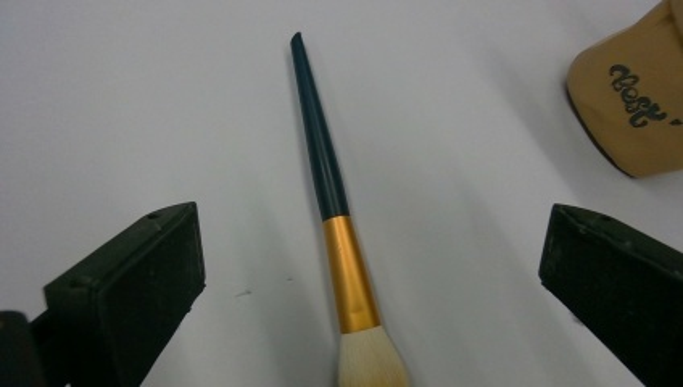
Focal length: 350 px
Input: Determine the physical width of the gold ferrule.
Output: ~1.3 cm
Input: How long is the gold ferrule, as best you can tell?
Output: ~4.5 cm
Input: Find the depth of the makeup brush.
Output: ~12.4 cm
